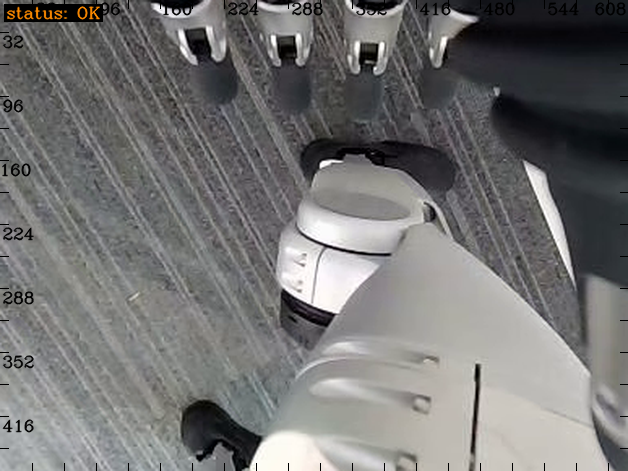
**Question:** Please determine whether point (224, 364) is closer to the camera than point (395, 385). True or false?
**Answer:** False.

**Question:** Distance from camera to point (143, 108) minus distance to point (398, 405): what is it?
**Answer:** 51.9 centimetres.

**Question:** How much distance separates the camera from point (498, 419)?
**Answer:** 12.3 centimetres.

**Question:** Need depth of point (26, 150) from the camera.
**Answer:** 65.4 centimetres.

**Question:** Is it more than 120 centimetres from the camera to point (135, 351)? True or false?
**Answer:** False.

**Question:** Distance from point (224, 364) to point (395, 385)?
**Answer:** 60.6 centimetres.

